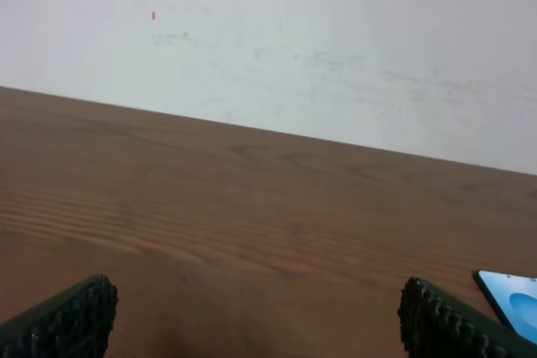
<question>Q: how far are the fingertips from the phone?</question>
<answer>0.361 m</answer>
